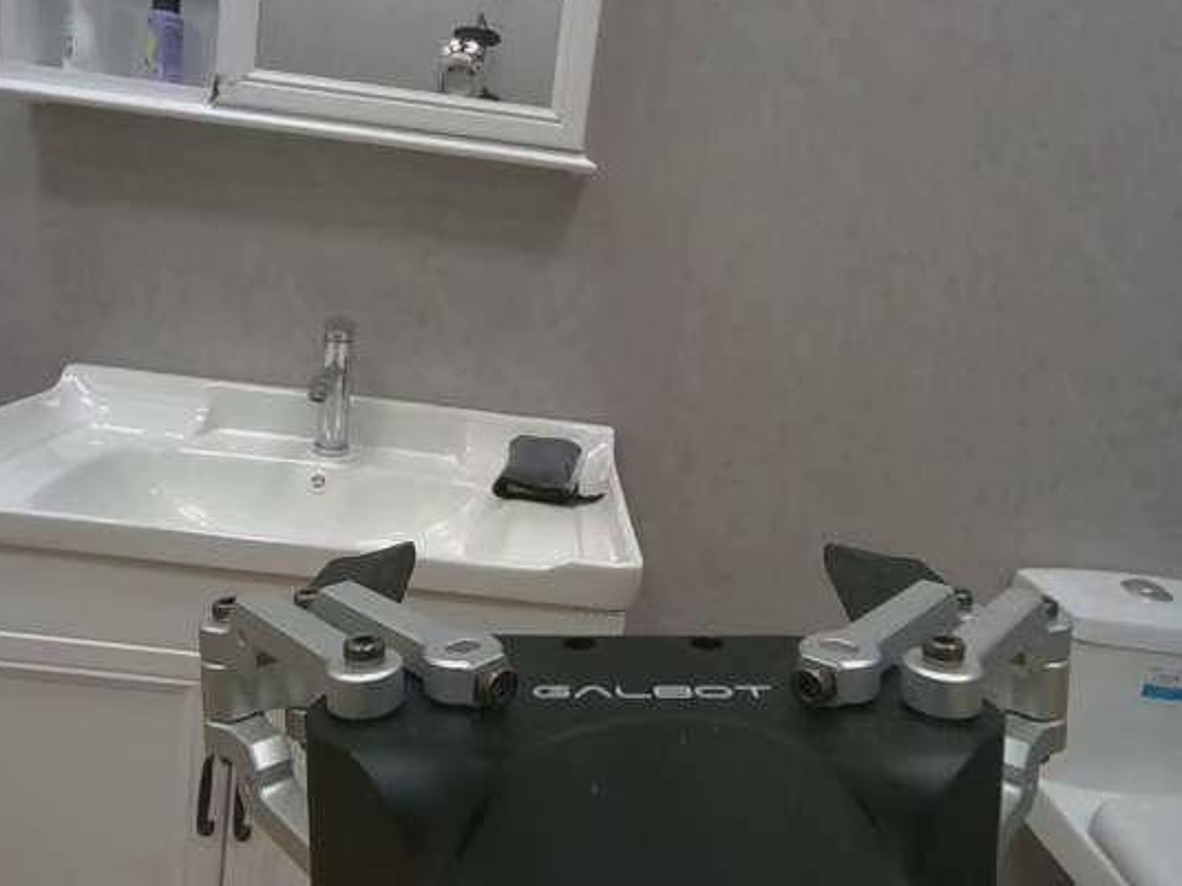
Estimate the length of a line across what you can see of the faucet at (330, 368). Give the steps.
Real size ~ 19.6 cm
Edges: (326, 456), (333, 319)
Size in pixels = sqrt((333 - 326)**2 + (456 - 319)**2) = 137 px
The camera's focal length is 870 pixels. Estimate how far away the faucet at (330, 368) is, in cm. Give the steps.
Distance from the camera = focal length * real size / size in pixels = 870 * 19.6 / 137 = 124.5 cm
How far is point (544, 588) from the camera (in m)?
0.868
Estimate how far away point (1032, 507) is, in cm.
134.8
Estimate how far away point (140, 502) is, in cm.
109.0
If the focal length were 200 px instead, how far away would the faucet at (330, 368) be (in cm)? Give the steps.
Distance from the camera = focal length * real size / size in pixels = 200 * 19.6 / 137 = 28.6 cm
